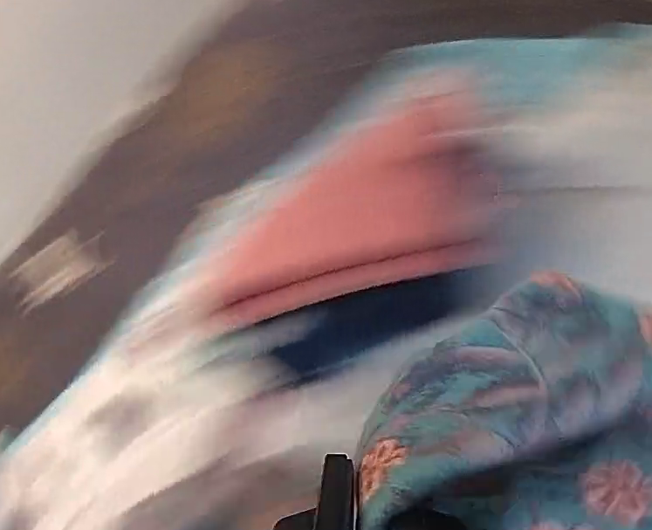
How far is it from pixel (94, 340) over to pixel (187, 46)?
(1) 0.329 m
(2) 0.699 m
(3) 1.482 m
2
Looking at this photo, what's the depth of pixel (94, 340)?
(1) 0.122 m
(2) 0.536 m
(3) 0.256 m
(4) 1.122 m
4
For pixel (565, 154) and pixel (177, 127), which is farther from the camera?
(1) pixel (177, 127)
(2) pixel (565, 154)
1
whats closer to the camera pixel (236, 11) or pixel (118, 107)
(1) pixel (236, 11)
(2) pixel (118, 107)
1
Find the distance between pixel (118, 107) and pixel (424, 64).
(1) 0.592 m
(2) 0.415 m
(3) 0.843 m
3
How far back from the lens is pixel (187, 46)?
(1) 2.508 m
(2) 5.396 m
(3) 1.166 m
3
